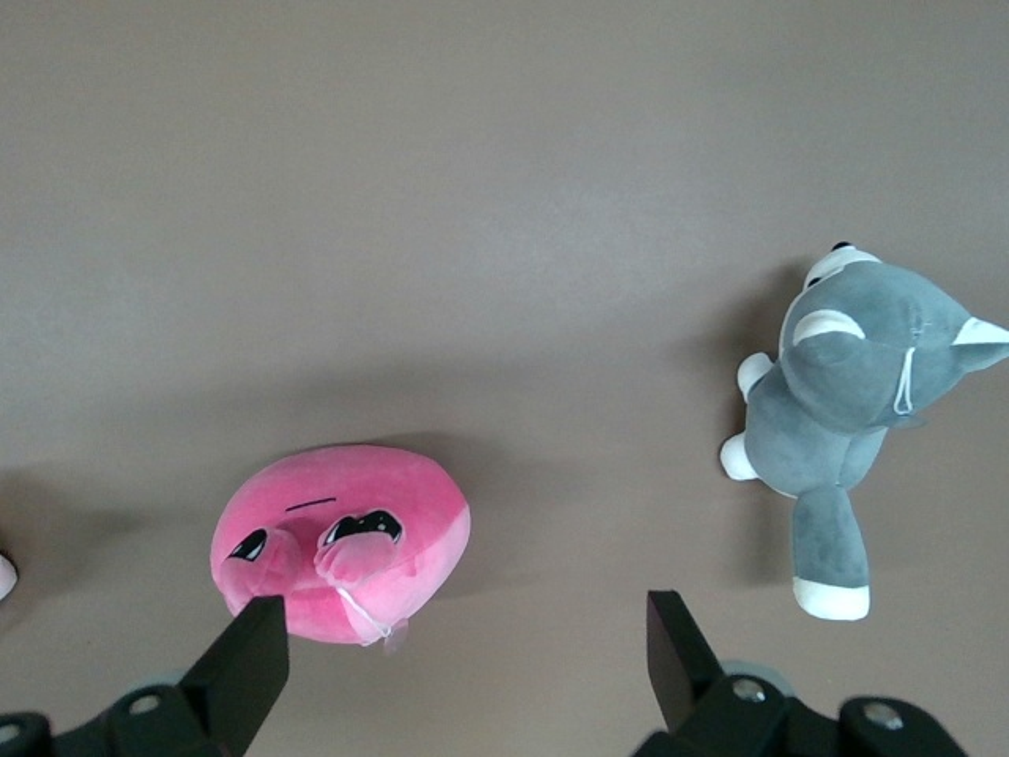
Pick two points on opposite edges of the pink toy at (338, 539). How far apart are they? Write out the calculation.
Physical size ≈ 16.3 cm
Opposite edges: (226, 509), (451, 570)
Size in pixels = √((451 − 226)² + (570 − 509)²) = 233 px
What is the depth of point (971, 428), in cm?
54.2
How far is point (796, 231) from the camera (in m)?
0.516
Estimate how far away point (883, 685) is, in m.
0.572
